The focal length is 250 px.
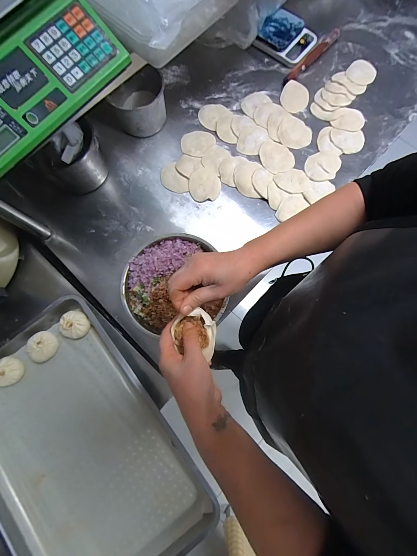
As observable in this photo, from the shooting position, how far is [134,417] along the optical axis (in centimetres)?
56.9

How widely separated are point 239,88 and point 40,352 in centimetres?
93.6

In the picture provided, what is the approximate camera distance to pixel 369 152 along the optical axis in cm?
71.3

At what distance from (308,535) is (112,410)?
45.4 cm

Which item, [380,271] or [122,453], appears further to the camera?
[122,453]

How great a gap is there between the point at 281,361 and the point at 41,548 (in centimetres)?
67.2

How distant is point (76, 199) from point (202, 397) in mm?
651

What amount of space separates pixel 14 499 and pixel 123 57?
0.93 meters

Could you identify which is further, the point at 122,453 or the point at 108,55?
the point at 122,453

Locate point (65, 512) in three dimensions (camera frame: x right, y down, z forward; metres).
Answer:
(-0.309, 0.508, 0.535)

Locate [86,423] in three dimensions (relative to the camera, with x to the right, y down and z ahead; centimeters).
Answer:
(-28.4, 33.9, 57.4)

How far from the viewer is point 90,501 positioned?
21.27 inches

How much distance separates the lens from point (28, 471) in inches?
21.97

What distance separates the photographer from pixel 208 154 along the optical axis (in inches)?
27.83

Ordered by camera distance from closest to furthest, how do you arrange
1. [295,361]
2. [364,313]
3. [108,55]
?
[364,313]
[295,361]
[108,55]

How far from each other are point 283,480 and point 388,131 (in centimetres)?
91.3

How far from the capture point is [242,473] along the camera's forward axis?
0.923ft

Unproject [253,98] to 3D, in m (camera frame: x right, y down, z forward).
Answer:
(0.137, -0.546, 0.752)

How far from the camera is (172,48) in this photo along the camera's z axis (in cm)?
48.4

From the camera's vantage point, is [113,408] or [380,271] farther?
[113,408]

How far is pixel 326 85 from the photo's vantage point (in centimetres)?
75.8

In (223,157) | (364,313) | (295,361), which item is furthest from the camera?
(223,157)

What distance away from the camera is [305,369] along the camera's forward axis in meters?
0.26
